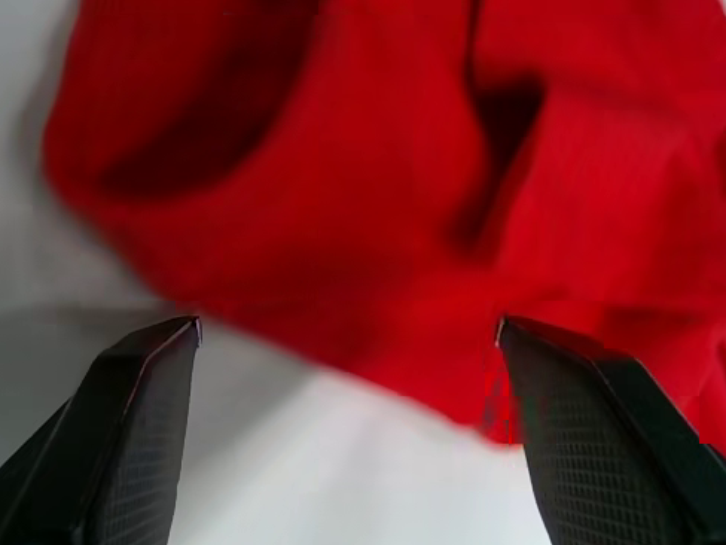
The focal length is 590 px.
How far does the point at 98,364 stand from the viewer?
7.2cm

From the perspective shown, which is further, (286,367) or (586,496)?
(286,367)

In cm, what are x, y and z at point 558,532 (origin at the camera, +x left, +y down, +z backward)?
(-2.8, 3.7, -8.4)

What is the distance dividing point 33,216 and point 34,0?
3.2 cm

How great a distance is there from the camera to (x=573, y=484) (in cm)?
7.7

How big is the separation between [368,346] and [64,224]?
6.1cm

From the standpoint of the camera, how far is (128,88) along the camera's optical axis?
88mm

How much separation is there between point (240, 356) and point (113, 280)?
0.026m

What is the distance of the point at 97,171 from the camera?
8.7 cm

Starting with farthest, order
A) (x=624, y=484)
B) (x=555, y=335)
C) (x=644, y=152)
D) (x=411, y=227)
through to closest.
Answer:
1. (x=644, y=152)
2. (x=411, y=227)
3. (x=555, y=335)
4. (x=624, y=484)

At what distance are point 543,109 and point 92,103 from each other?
0.095m

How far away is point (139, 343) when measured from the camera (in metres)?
0.078

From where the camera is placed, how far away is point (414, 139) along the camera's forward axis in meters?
0.119

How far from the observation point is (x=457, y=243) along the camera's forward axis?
0.126 meters

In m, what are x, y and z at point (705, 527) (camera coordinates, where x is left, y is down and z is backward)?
(-0.033, 0.025, -0.058)

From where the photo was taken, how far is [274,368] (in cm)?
10.8

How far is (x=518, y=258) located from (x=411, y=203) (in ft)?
0.100

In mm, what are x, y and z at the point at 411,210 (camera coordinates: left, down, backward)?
(-10, -12, -120)

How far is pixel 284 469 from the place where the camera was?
0.111 meters

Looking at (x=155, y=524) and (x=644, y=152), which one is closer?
(x=155, y=524)

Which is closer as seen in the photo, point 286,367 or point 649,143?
point 286,367

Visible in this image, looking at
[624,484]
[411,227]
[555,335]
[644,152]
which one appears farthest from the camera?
[644,152]
